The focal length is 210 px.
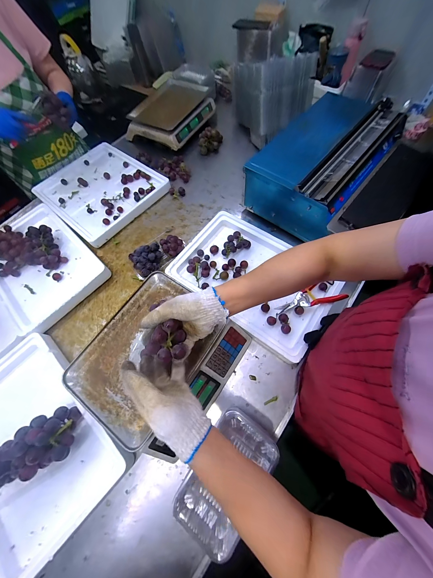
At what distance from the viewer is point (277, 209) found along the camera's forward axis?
651 millimetres

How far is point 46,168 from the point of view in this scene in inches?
35.10

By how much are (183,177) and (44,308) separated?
0.694 metres

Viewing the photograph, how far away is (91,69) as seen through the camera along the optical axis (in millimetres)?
1431

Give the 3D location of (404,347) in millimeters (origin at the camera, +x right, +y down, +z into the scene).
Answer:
(196, 61, 216)

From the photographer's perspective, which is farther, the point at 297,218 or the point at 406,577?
the point at 297,218

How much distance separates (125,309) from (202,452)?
37.1 cm

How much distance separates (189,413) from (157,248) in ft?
1.694

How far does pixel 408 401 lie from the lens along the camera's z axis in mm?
201

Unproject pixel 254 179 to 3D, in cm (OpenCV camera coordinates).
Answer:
(11.7, -33.6, 63.6)

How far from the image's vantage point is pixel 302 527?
0.818ft

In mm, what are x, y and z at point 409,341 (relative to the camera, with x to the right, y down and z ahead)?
(199, 54, 214)

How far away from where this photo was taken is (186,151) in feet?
3.080

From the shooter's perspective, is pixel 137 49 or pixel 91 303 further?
pixel 137 49

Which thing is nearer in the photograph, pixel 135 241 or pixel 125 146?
pixel 135 241

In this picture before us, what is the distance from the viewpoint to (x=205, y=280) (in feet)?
2.107

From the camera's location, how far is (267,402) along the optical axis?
0.509 metres

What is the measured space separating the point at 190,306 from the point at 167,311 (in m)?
0.035

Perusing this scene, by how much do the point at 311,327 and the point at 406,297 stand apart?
12.04 inches

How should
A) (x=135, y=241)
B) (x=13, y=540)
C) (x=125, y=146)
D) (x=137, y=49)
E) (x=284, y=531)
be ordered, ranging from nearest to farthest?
(x=284, y=531)
(x=13, y=540)
(x=135, y=241)
(x=125, y=146)
(x=137, y=49)

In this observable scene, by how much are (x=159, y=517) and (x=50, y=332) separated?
22.18 inches

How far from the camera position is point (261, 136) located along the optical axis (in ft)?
2.711

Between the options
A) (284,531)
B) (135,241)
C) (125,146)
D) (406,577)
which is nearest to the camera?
(406,577)
